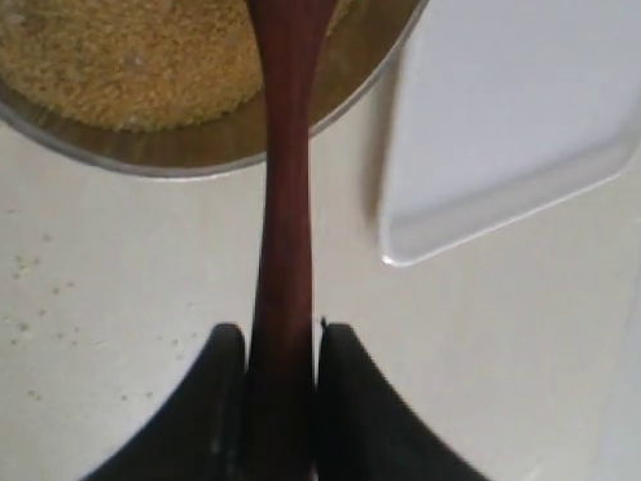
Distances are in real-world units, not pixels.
The distance of the point at (135, 368) from the point at (451, 26) is about 21 cm.
Looking through the camera, the point at (451, 26) is about 29 cm away.
Out of the point at (597, 71) and the point at (614, 240), the one further from the camera is the point at (614, 240).
Along the camera's viewing axis, the point at (135, 368) is 27 cm out.
In this image, the depth of the point at (508, 27) is roughly 32 cm.
From the lens, the point at (211, 144) is about 16 cm away.
